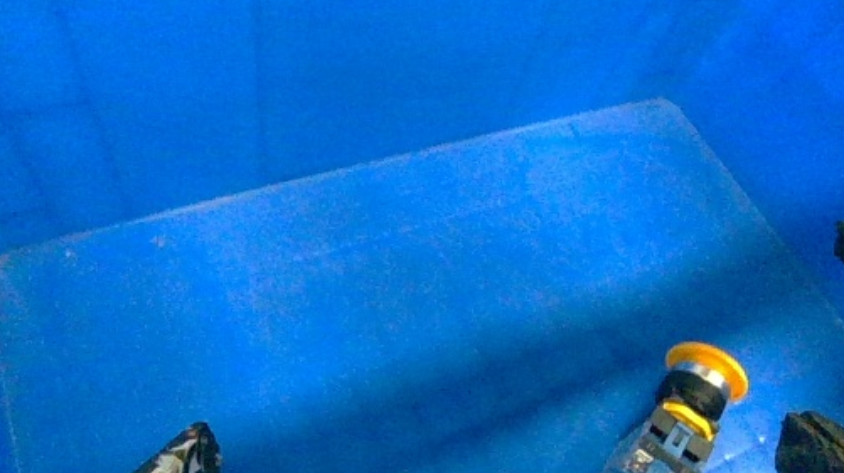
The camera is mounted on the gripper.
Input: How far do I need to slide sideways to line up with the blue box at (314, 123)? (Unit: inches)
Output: From here, 2.7 inches to the left.
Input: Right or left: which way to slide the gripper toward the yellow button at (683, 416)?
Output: Right!
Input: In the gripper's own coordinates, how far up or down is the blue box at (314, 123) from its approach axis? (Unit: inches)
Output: Go 0.9 inches down.
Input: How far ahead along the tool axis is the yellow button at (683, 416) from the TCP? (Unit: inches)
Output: 5.8 inches.
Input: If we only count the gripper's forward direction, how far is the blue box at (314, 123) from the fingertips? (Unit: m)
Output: Looks like 0.235 metres.
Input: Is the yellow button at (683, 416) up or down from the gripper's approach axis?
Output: It's down.
